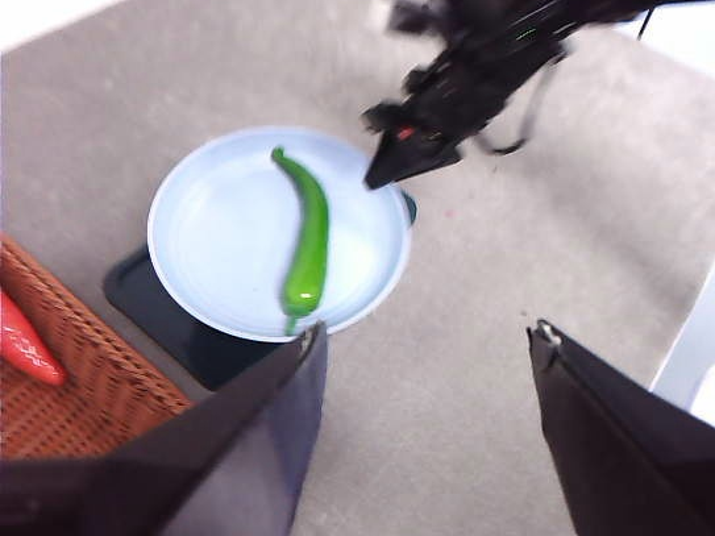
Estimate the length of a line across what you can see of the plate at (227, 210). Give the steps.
True size ≈ 20.5 cm
Edge pixels: (148, 235), (408, 235)
Size in pixels = 408 - 148 = 260 px
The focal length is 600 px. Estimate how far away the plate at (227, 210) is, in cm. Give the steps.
Distance = focal length * true size / size in pixels = 600 * 20.5 / 260 = 47.3 cm
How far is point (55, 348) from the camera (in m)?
0.459
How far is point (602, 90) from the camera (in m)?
0.804
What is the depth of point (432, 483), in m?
0.458
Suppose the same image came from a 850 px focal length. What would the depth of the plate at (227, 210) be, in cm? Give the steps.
Distance = focal length * true size / size in pixels = 850 * 20.5 / 260 = 67.0 cm
